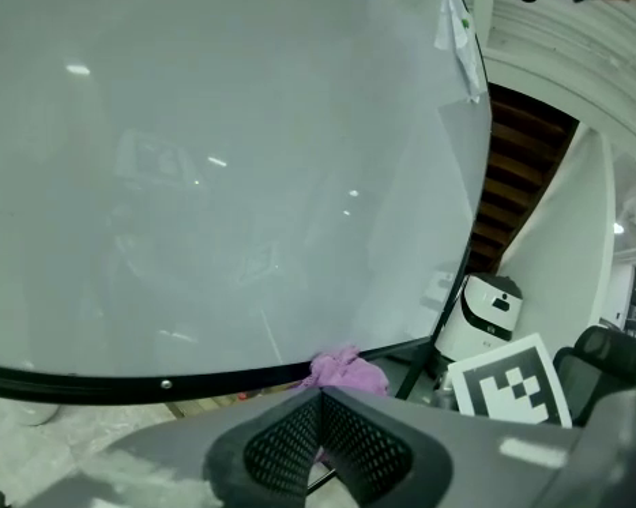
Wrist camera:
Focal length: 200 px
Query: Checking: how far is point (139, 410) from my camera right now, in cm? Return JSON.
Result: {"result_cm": 61}
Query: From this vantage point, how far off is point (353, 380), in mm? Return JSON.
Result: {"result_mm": 157}
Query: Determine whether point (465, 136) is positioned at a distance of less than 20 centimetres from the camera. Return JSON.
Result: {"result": false}
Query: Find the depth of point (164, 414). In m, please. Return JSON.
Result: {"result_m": 0.65}
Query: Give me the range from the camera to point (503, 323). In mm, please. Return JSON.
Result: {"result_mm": 1332}
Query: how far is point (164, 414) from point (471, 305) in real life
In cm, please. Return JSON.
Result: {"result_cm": 223}
